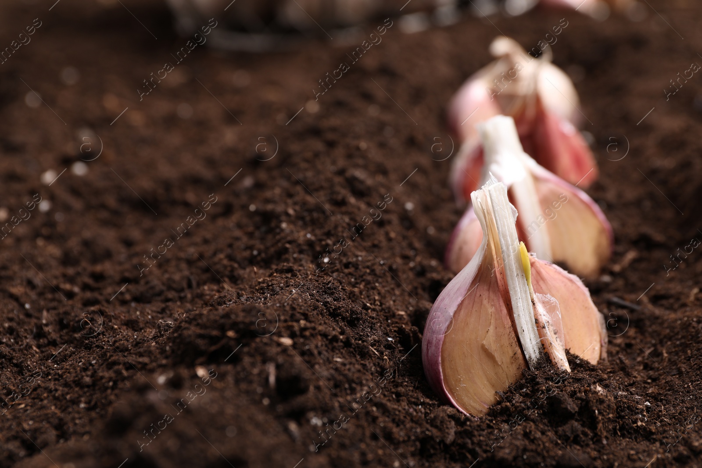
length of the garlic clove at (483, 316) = 4.6 centimetres
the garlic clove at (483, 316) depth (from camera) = 16.9 centimetres
